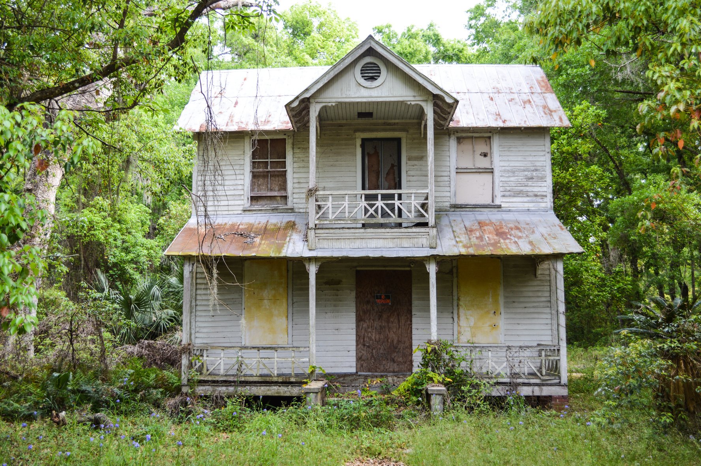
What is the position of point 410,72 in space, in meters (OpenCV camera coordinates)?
(1.18, -3.15, 10.52)

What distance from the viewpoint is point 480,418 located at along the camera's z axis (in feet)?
29.1

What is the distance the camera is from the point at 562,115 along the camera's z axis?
12.3 metres

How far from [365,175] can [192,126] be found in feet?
13.5

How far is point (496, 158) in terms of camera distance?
1249 cm

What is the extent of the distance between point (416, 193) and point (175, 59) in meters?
5.53

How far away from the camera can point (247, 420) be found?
873 cm

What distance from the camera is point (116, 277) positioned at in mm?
21047

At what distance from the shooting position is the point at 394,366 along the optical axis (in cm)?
1225

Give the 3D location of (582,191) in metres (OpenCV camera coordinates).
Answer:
(7.24, -1.29, 16.67)

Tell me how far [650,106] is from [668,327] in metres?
3.23

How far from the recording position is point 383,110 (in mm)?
11898

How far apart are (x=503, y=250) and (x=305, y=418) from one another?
5079mm

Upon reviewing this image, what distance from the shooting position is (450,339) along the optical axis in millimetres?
12133

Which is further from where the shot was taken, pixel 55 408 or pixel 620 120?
pixel 620 120

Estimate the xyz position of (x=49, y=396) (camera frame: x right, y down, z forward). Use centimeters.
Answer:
(-517, 281, 921)

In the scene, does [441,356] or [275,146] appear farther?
[275,146]

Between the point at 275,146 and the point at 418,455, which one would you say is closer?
the point at 418,455

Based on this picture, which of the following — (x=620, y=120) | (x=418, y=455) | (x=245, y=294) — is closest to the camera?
(x=418, y=455)

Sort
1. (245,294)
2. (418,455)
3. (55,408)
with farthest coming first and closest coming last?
(245,294) > (55,408) > (418,455)

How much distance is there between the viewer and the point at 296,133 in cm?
1266

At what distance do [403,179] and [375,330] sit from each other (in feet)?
11.7

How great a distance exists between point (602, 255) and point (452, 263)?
43.4 ft
